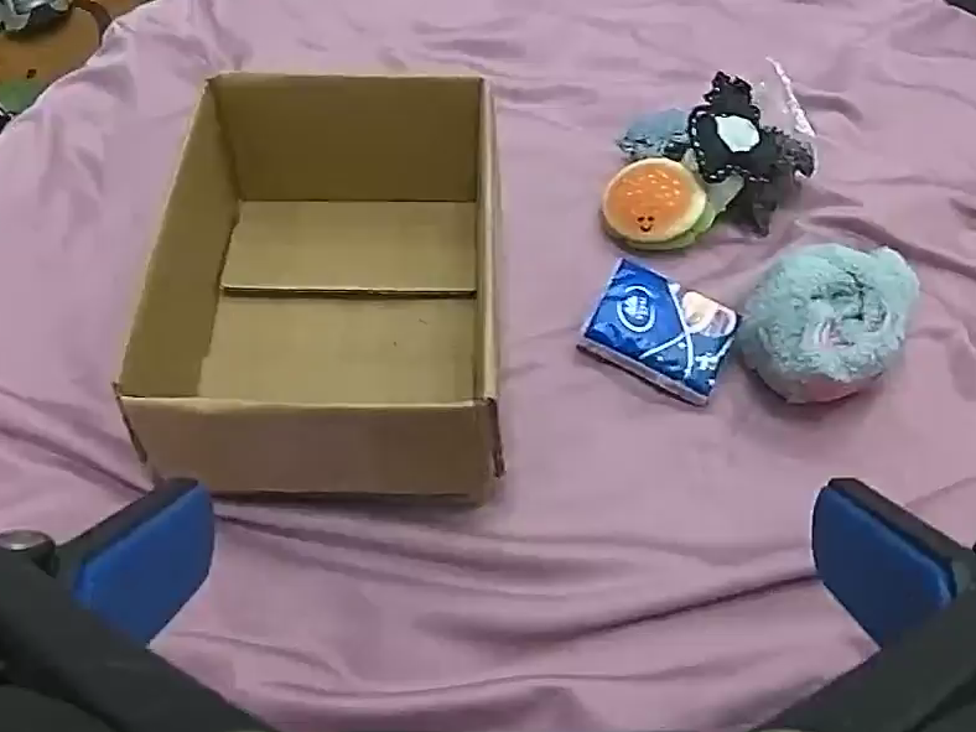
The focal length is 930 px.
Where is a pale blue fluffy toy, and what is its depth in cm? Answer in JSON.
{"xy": [825, 315], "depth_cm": 43.1}
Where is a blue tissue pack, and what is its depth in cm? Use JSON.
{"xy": [647, 326], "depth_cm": 45.8}
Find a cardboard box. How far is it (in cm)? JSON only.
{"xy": [316, 320], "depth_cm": 47.9}
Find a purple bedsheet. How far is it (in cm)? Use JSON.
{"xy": [633, 583], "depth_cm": 39.0}
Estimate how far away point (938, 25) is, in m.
0.686
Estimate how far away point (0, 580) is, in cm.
8.1
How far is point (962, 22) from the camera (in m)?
0.695
